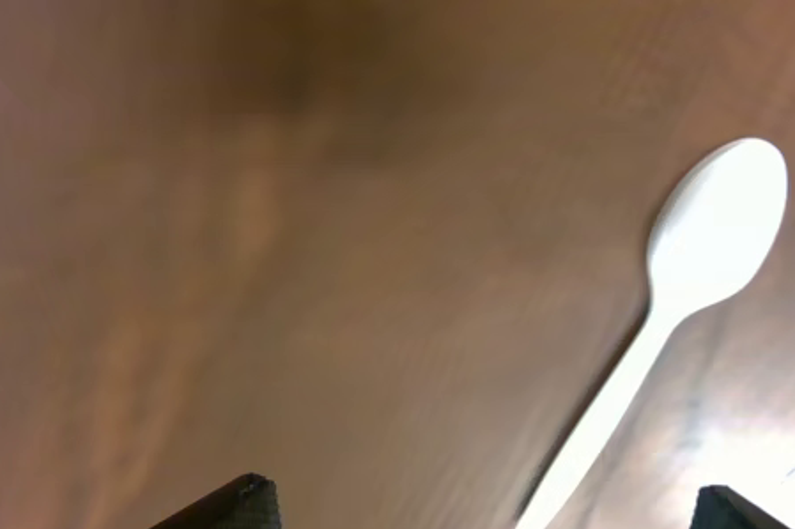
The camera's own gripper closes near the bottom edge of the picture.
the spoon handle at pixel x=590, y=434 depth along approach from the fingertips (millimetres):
104
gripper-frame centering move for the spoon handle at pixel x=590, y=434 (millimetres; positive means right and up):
(40, -57)
